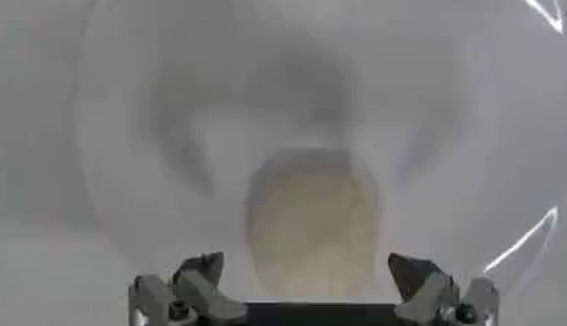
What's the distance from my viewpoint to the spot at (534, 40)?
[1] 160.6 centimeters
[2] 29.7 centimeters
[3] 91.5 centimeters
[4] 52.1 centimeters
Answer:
2
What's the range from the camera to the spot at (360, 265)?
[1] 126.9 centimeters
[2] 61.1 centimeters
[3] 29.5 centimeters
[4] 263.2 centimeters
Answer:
3
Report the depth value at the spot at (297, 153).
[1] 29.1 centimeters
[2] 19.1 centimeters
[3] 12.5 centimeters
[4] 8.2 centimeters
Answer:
1
